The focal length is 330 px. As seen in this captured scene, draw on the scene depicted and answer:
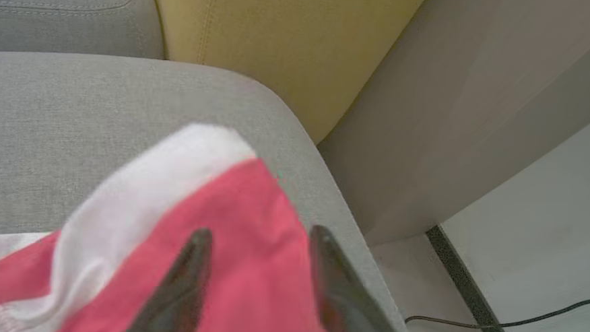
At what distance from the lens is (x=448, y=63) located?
1.544 ft

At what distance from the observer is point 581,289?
0.577m

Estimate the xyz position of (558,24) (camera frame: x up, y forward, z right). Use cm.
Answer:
(13.9, 36.8, 26.0)

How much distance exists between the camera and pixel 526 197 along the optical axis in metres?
0.637

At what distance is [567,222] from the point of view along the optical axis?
0.585m

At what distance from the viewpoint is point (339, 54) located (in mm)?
465

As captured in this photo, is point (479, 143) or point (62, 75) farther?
point (479, 143)

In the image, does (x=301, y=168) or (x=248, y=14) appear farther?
(x=248, y=14)

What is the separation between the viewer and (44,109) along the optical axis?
0.224m

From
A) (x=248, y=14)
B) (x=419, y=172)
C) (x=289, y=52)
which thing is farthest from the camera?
(x=419, y=172)

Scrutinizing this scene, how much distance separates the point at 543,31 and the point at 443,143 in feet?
0.512

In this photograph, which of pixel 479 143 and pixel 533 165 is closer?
pixel 479 143

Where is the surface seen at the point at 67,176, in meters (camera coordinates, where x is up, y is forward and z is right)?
(-0.006, 0.193, -0.143)

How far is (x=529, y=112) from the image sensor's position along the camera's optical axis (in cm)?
41.4

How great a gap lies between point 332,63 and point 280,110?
151 millimetres

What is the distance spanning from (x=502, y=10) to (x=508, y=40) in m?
0.034

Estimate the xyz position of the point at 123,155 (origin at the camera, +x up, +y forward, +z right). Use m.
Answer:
(0.008, 0.223, -0.120)

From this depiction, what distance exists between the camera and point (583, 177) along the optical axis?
0.567 m

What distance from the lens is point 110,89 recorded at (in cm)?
26.8

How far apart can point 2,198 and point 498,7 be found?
50.4 cm

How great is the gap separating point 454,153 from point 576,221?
294mm

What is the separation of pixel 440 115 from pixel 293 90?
200mm

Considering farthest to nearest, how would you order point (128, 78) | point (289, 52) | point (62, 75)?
1. point (289, 52)
2. point (128, 78)
3. point (62, 75)
